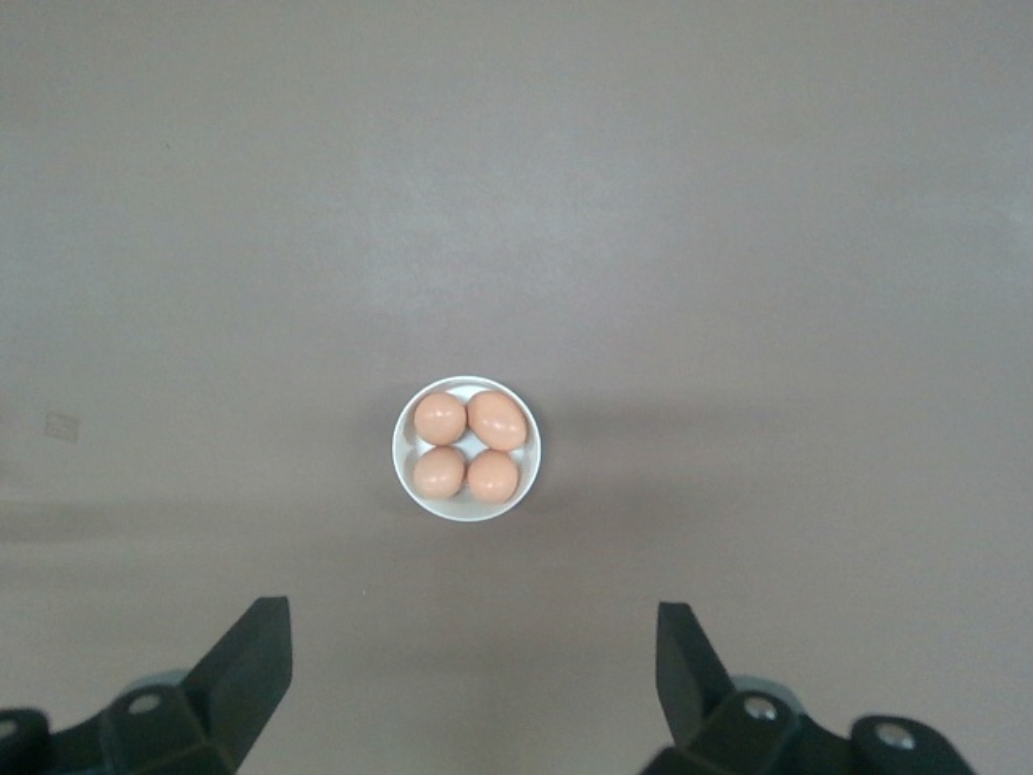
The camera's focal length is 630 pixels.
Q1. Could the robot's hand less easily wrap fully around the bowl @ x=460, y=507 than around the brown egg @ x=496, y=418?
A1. yes

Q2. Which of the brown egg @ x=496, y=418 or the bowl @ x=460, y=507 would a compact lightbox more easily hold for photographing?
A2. the brown egg

